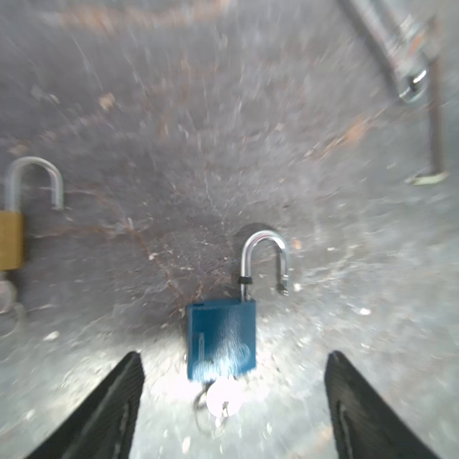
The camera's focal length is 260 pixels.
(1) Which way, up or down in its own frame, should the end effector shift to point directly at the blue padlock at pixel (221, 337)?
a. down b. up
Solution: a. down
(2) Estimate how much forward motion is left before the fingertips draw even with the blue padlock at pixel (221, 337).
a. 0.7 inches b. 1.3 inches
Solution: b. 1.3 inches
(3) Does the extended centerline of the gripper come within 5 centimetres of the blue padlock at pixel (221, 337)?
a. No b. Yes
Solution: b. Yes
